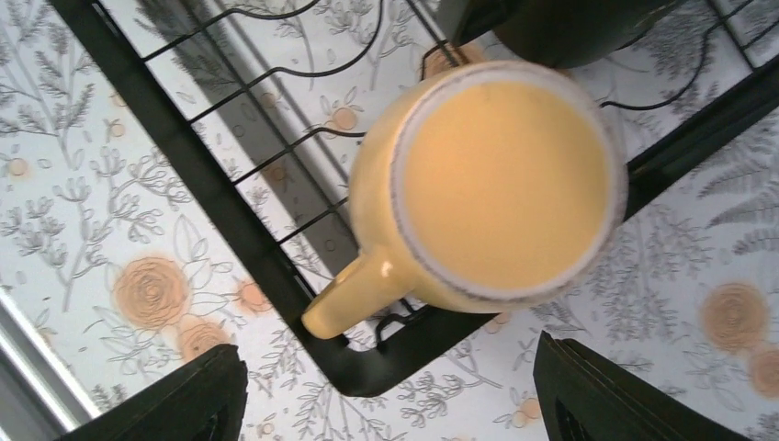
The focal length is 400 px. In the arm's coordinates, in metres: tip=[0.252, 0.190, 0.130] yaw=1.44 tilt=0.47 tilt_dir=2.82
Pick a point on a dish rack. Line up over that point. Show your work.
Dish rack: at (364, 372)
Where the gripper would land: (381, 290)
Gap right in the picture ≈ -0.009 m
Gap up in the picture ≈ -0.027 m
Picture right, in the arm's axes = (cos(yaw), sin(yaw)) = (cos(1.44), sin(1.44)) = (0.130, 0.991)
Picture up, in the arm's axes = (-sin(yaw), cos(yaw)) = (-0.991, 0.130)
Move = gap right × picture right + gap up × picture up = -0.009 × (0.130, 0.991) + (-0.027) × (-0.991, 0.130) = (0.026, -0.012) m
New position = tip + move = (0.252, 0.190) + (0.026, -0.012) = (0.278, 0.178) m
Distance to move = √(0.026² + (-0.012)²) = 0.029 m
Lined up before moving (within 0.02 m)? 0.029 ≥ 0.02, so no
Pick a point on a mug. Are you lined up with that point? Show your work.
Mug: at (488, 181)
Where the gripper would land: (381, 290)
Gap right in the picture ≈ 0.020 m
Gap up in the picture ≈ 0.044 m
Picture right, in the arm's axes = (cos(yaw), sin(yaw)) = (cos(1.44), sin(1.44)) = (0.130, 0.991)
Picture up, in the arm's axes = (-sin(yaw), cos(yaw)) = (-0.991, 0.130)
Move = gap right × picture right + gap up × picture up = 0.020 × (0.130, 0.991) + 0.044 × (-0.991, 0.130) = (-0.041, 0.026) m
New position = tip + move = (0.252, 0.190) + (-0.041, 0.026) = (0.211, 0.216) m
Distance to move = √((-0.041)² + 0.026²) = 0.049 m
Lined up (within 0.02 m)? 0.049 ≥ 0.02, so no
